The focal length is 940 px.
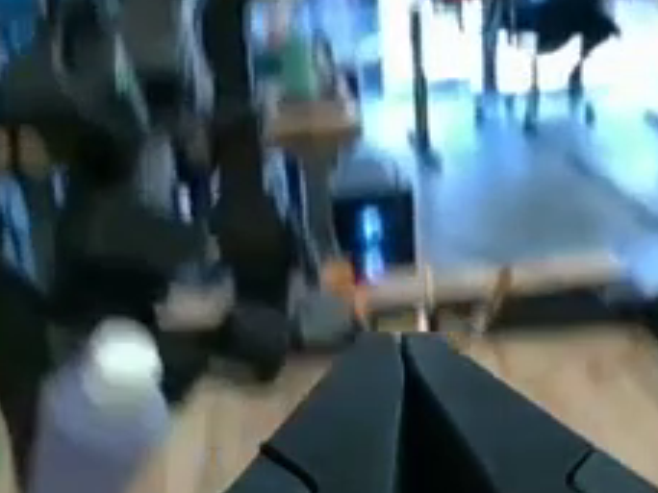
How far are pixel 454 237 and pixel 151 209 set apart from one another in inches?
113.86

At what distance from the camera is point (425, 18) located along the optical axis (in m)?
4.18

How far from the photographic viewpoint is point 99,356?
1.398 feet

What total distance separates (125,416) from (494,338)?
1.817ft

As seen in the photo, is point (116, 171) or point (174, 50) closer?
point (116, 171)

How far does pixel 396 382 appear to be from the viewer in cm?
9.1

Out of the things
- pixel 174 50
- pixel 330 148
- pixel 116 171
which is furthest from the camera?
pixel 330 148

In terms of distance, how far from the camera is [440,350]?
0.10 metres

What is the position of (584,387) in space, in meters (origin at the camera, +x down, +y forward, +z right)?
(0.121, 0.809, 0.219)

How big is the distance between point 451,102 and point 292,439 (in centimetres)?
435.9

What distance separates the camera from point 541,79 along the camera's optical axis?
14.230 feet

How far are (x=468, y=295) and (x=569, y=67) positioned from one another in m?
3.60

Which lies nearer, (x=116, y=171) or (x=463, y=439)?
(x=463, y=439)

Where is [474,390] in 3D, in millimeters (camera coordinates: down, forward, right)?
(13, 88, 14)

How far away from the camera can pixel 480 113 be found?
14.670 feet

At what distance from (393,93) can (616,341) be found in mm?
3470

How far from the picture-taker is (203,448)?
762mm

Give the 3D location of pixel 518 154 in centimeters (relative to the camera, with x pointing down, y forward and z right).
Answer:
(-42.2, 428.2, 86.1)

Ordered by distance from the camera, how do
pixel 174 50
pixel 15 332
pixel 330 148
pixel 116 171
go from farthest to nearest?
pixel 330 148
pixel 174 50
pixel 116 171
pixel 15 332

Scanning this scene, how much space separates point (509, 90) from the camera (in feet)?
14.26

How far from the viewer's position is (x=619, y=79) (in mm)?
4526

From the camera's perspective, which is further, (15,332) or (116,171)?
(116,171)
